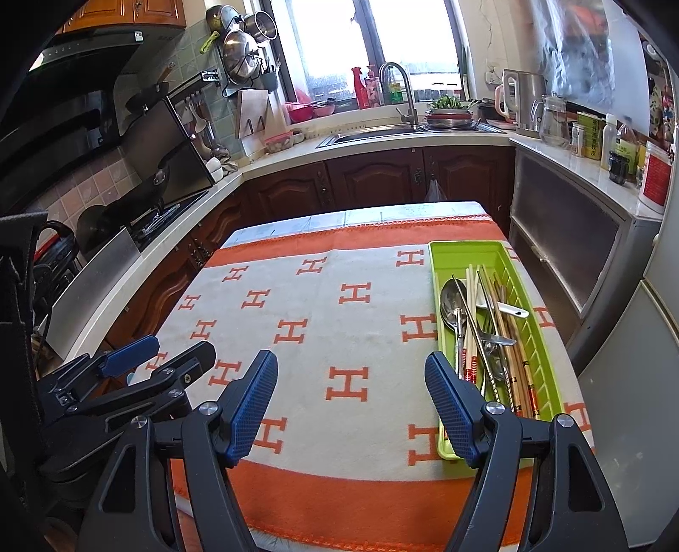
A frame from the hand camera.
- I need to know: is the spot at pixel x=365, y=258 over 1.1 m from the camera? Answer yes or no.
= No
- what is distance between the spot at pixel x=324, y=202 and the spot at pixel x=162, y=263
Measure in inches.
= 26.0
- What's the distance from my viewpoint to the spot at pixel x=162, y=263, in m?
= 0.585
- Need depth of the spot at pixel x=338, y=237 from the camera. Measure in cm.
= 53.7
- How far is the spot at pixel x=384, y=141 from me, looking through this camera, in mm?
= 854
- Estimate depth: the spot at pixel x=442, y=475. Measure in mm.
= 170
